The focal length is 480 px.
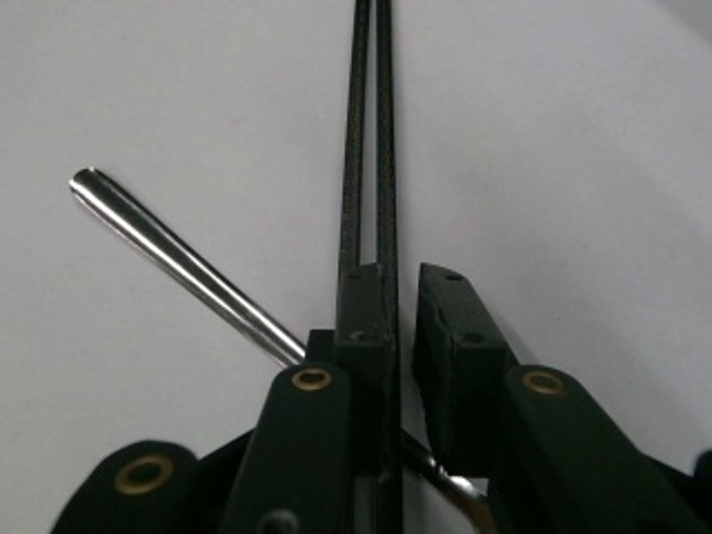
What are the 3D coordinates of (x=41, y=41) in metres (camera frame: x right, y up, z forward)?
(-0.102, 0.073, 0.154)

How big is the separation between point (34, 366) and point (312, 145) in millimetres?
91

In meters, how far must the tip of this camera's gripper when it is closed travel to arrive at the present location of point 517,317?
0.032

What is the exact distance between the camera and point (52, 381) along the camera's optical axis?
11.7 cm

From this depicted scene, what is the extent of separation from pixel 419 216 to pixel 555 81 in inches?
2.30

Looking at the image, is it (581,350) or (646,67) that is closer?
(581,350)

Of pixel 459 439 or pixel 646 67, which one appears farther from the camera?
pixel 646 67

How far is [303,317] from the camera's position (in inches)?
4.68

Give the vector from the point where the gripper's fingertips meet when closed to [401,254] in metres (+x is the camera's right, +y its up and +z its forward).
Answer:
(0.003, 0.012, 0.005)

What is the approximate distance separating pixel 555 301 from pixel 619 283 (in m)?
0.017

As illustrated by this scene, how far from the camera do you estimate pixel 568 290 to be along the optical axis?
11.8 cm

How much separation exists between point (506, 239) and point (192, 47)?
0.111 metres

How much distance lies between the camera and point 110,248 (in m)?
0.128

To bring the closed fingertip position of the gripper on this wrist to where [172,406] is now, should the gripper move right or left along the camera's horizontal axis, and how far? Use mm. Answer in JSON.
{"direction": "left", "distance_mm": 51}

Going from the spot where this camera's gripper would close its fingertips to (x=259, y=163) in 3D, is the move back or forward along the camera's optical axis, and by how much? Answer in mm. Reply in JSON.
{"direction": "forward", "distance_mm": 22}

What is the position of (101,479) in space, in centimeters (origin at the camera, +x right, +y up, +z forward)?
(-2.9, -2.4, 5.4)

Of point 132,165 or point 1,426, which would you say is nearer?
point 1,426

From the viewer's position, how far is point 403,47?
0.145 m

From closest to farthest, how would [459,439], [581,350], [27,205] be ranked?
[459,439] < [581,350] < [27,205]

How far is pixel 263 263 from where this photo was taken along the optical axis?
4.88 inches

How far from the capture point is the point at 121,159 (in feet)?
0.450

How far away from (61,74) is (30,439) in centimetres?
10.9

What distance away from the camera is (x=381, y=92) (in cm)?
13.9

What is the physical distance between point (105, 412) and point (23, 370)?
0.025m

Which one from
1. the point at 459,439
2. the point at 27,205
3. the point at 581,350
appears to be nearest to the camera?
the point at 459,439

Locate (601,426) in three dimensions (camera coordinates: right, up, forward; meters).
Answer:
(0.031, -0.020, 0.061)

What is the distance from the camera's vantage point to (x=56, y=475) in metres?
0.109
